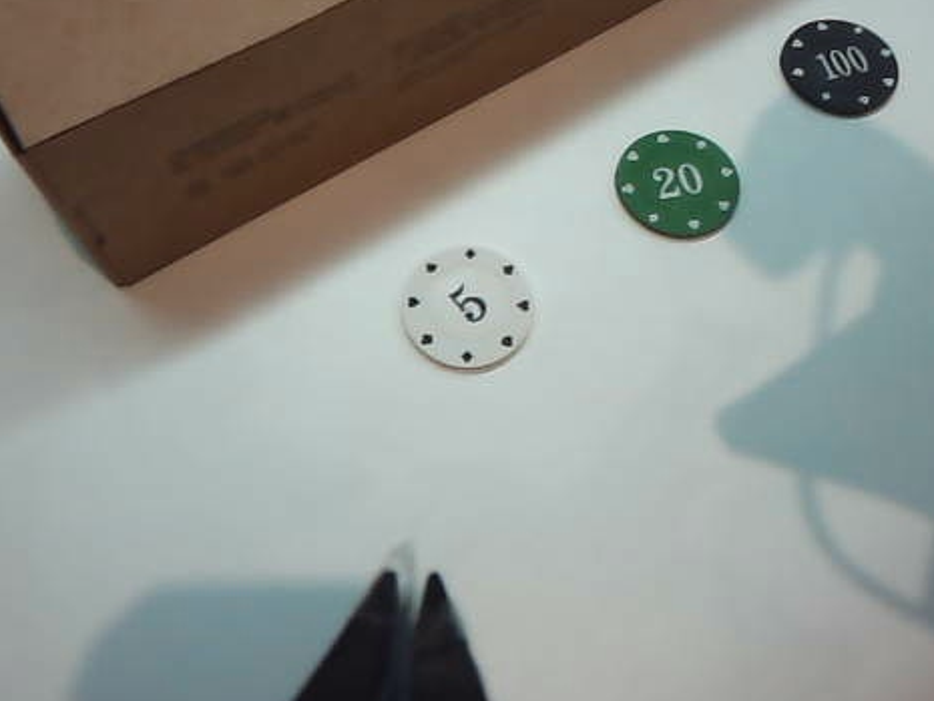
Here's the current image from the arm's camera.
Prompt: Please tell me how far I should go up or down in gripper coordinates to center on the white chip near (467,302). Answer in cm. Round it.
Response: 6 down

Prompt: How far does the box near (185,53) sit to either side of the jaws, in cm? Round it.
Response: 7 left

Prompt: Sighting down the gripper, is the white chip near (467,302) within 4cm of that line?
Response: no

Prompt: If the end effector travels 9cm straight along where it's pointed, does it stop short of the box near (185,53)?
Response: yes

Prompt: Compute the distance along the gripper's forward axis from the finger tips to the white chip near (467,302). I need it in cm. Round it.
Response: 16

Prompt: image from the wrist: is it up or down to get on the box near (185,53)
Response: up

